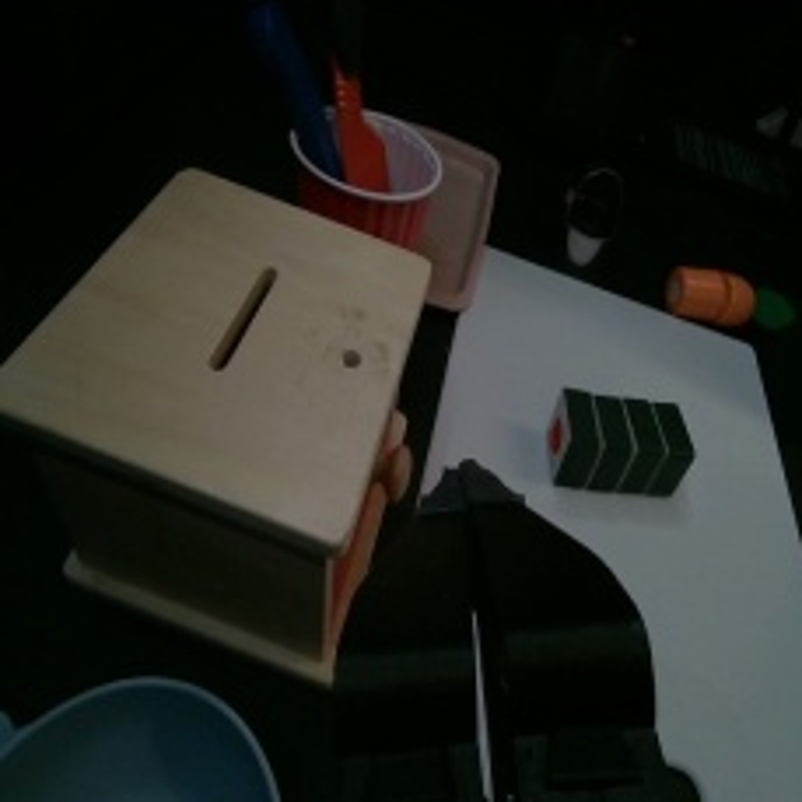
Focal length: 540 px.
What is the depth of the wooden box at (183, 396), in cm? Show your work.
Physical span ~ 15.4 cm
Edges: (29, 336), (375, 471)
Span in the image = sqrt((375 - 29)**2 + (471 - 336)**2) = 371 px
Distance from the camera = focal length * physical span / span in the image = 540 * 15.4 / 371 = 22.4 cm
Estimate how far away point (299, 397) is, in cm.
23.5
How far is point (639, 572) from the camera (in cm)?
35.4
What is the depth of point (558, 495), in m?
0.375
